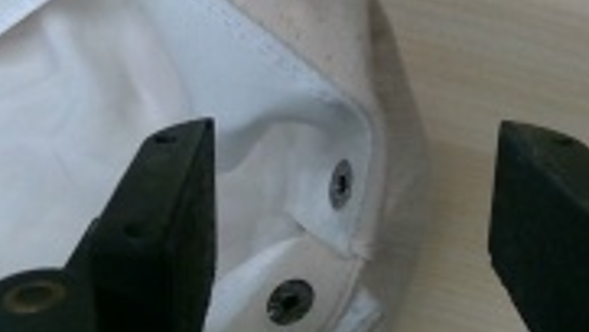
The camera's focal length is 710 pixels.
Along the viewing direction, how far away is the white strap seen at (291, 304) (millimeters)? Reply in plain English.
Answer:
Roughly 126 mm from the viewpoint.
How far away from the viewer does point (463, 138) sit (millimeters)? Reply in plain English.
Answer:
About 208 mm from the camera.
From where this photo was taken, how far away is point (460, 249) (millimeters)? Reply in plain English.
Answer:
It's 210 mm away.
